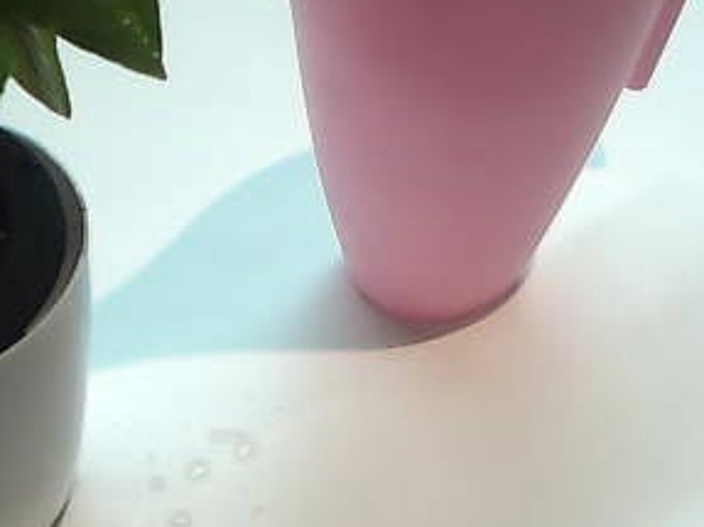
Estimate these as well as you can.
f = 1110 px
Q: Say the depth of the spot at column 562, row 109. Use cm.
A: 39.2 cm
Q: please estimate depth for the spot at column 317, row 18
Use cm.
A: 36.7 cm
Q: Quick check: how far is the spot at column 513, row 143 from the spot at column 231, row 471 in cm?
A: 16.2 cm
